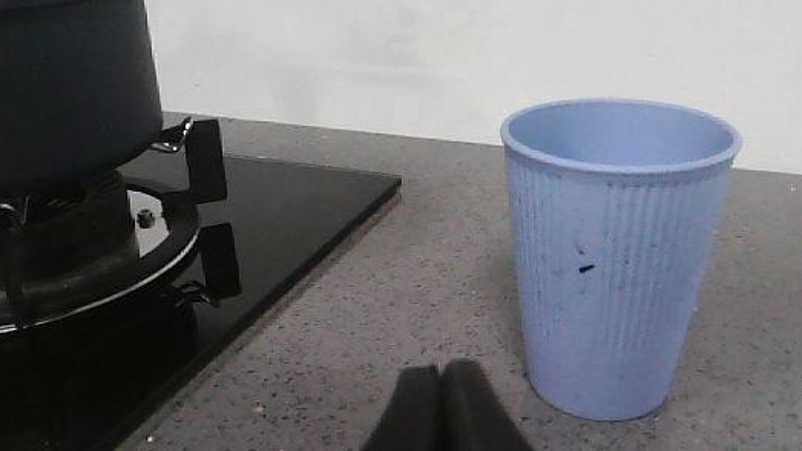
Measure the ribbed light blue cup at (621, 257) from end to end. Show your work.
Real size ≈ 12.5 cm
Edge pixels: (621, 100), (621, 418)
Size in pixels = 418 - 100 = 318 px
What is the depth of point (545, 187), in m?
0.244
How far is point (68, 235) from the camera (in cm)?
37.3
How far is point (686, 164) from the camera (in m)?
0.229
